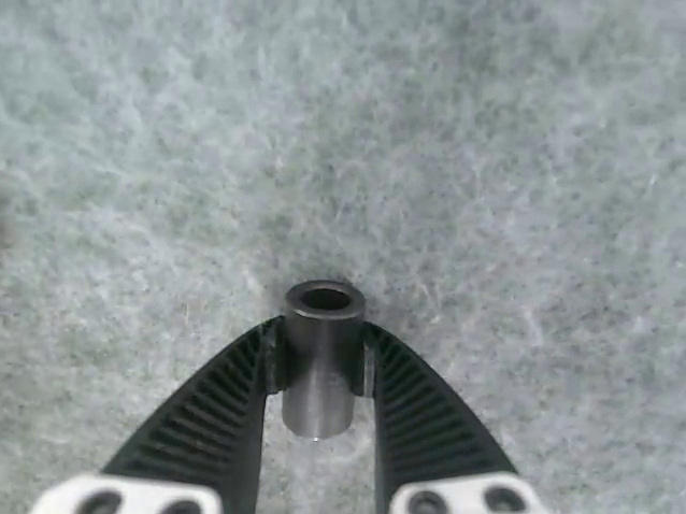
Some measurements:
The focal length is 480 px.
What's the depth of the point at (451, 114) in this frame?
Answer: 0.107 m.
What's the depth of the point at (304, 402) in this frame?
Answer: 0.115 m.
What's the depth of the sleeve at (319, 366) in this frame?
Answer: 0.110 m.
